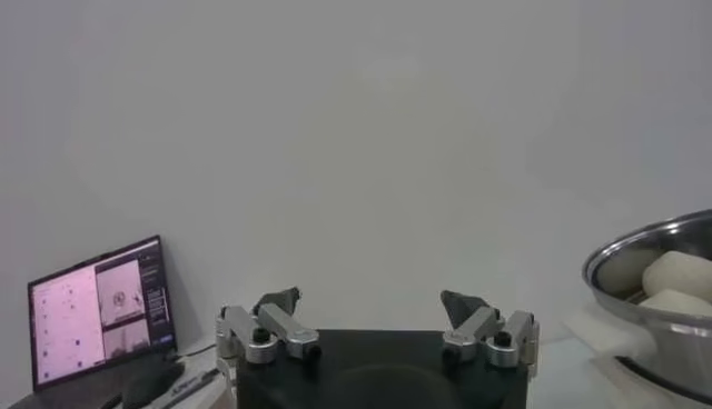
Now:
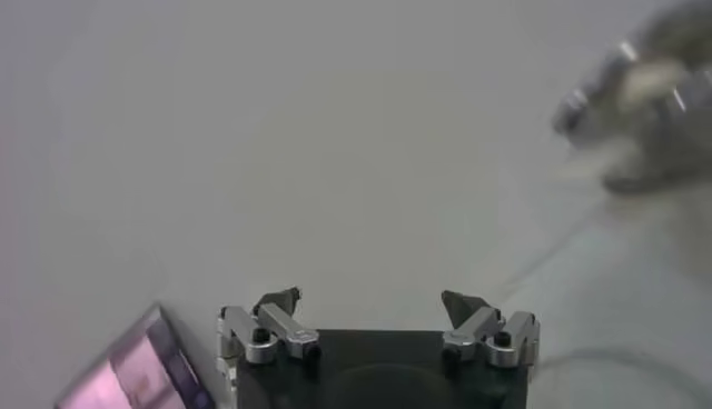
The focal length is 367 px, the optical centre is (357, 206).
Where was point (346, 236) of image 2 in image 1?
[354, 255]
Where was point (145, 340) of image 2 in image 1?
[134, 265]
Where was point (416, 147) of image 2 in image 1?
[451, 206]
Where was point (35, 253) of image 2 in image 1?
[65, 143]
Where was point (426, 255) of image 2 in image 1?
[418, 302]
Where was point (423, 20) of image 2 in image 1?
[508, 98]
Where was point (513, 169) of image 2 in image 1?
[527, 263]
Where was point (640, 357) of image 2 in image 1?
out of view
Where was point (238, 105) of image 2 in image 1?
[308, 95]
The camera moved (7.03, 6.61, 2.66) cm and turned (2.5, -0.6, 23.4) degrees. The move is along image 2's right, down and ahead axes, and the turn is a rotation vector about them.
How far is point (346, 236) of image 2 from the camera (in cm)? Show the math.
Same point in image 1: (354, 255)
Lens distortion: small
With the camera's turn undone = (354, 255) rotated by (-2.5, 0.6, -23.4) degrees = (381, 267)
Shift in x = 381 - 346 = 35 px
Pixels from centre = 381 - 357 = 24 px
Depth = (focal length · move right - pixels from centre · move ahead) / shift = (367 · 7.03 - 24 · 2.66) / 35 = (2580.01 - 63.84) / 35 = 2516.17 / 35 = 71.9 cm
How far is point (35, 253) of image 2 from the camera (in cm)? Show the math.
Same point in image 1: (65, 143)
Lens distortion: small
With the camera's turn undone = (65, 143) rotated by (-2.5, 0.6, -23.4) degrees = (73, 278)
Shift in x = 73 - 35 = 38 px
Pixels from centre = 73 - 357 = -284 px
Depth = (focal length · move right - pixels from centre · move ahead) / shift = (367 · 7.03 - (-284) · 2.66) / 38 = (2580.01 - (-755.44)) / 38 = 3335.45 / 38 = 87.8 cm
